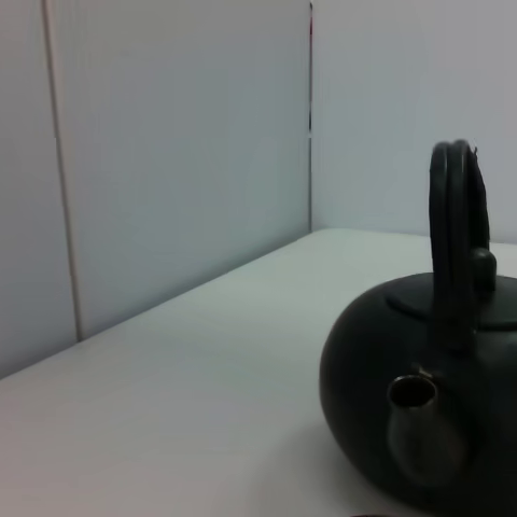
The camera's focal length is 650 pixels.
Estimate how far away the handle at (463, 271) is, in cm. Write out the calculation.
Physical size ≈ 8.8 cm
Endpoints: (462, 141), (464, 350)
Size in the image = √((464 - 462)² + (350 - 141)²) = 209 px
Depth = focal length × physical size / size in the image = 650 × 8.8 / 209 = 27.4 cm
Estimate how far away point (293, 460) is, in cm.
33.1
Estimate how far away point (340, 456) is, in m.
0.333
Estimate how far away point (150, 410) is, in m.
0.389
